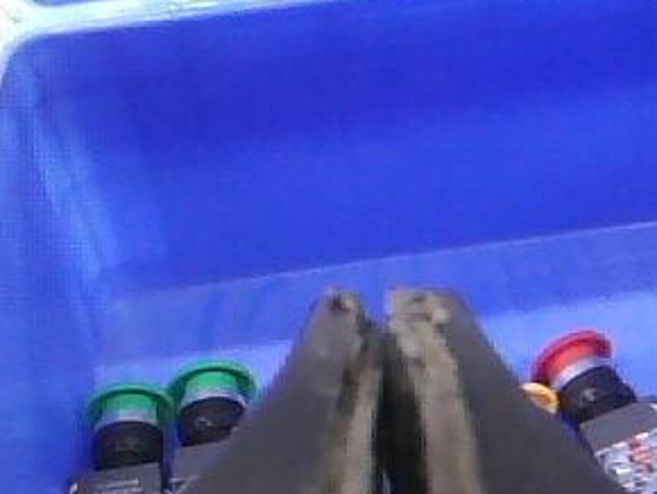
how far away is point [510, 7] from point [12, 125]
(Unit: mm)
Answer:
Approx. 213 mm
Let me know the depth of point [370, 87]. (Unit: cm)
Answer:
Approx. 49.3 cm
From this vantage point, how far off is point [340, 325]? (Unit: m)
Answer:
Approx. 0.113 m
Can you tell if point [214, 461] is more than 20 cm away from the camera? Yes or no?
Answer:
No
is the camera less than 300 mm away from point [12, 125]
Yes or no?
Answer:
No
